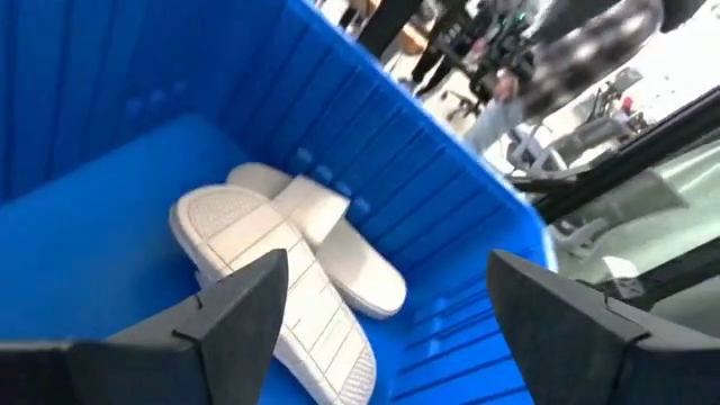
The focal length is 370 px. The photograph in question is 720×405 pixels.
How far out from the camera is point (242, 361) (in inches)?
2.87

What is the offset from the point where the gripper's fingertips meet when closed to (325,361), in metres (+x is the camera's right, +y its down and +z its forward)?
(-0.043, 0.120, 0.214)

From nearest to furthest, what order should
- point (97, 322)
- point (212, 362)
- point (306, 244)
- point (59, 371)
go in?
point (59, 371), point (212, 362), point (97, 322), point (306, 244)

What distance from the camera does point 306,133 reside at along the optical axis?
1.457 ft

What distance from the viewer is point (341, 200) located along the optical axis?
0.446 m

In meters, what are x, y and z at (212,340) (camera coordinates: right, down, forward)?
(-0.025, 0.022, 0.061)

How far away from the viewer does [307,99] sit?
42.0cm

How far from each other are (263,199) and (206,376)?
0.307 meters

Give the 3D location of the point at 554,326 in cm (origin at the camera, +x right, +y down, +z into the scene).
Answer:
(4.1, 2.6, 7.7)

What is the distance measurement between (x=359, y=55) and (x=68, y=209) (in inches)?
11.65

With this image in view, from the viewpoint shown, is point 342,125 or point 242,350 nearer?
point 242,350

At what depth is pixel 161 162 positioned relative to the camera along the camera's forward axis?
1.268 ft

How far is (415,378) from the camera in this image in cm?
37.4

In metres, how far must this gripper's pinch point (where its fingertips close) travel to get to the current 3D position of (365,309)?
0.337

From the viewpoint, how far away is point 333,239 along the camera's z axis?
1.489 ft

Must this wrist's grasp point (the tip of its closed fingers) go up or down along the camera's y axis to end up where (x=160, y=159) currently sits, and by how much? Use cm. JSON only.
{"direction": "up", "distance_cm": 6.9}

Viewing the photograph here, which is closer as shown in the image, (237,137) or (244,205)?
(244,205)

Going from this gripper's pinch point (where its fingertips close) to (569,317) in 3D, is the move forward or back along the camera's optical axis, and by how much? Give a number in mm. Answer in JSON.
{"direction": "back", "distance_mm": 38}

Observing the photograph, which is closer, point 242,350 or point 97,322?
point 242,350

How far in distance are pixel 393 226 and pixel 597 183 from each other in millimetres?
292

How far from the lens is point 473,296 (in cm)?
39.6

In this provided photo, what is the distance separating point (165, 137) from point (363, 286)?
28.4cm

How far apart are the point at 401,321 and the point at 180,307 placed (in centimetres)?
41.8

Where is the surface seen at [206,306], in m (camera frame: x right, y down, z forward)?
(-0.030, 0.019, 0.069)

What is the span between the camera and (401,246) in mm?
483

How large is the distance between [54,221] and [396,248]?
0.356 m

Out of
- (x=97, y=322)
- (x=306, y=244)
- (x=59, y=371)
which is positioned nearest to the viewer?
(x=59, y=371)
